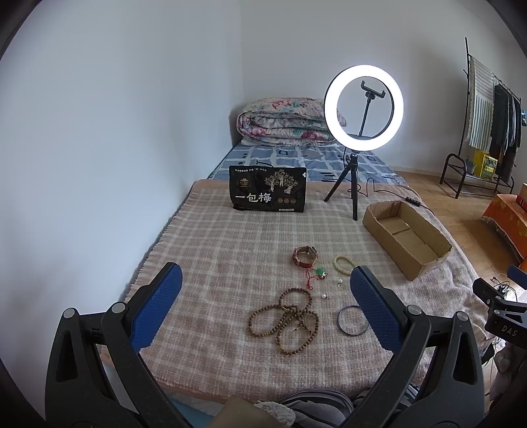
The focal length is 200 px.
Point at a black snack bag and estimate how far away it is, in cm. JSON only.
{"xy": [267, 189], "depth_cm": 62.1}
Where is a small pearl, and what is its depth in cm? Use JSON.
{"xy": [324, 296], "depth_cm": 37.2}
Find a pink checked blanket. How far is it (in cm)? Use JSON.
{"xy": [214, 263], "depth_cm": 46.3}
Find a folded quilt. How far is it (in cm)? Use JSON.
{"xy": [283, 120], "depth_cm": 126.2}
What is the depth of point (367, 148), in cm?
53.0
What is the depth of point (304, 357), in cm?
27.3
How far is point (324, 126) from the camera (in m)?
1.247
